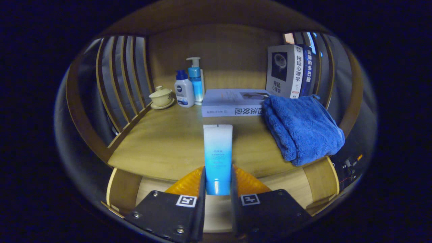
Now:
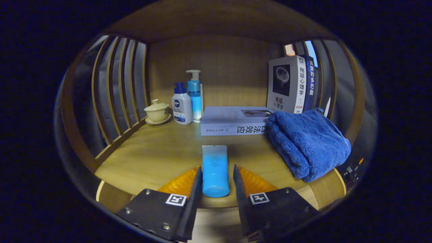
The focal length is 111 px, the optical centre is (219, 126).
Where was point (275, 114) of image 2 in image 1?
[270, 98]
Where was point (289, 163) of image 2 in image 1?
[279, 144]
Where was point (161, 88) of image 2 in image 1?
[164, 75]
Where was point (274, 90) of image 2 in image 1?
[273, 75]
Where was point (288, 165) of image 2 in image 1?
[279, 147]
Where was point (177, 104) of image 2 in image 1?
[180, 89]
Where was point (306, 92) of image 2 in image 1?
[303, 79]
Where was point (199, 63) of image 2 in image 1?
[199, 50]
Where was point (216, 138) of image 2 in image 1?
[216, 119]
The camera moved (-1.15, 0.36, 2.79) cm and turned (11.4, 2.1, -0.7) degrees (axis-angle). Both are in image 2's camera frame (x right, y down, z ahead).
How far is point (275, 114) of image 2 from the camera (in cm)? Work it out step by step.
Match in image 1: (270, 98)
Lens distortion: too large to triangulate
Depth by eye ≈ 21.4 cm
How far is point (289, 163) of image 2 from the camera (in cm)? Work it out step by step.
Match in image 1: (279, 144)
Lens distortion: too large to triangulate
Depth by eye ≈ 14.6 cm
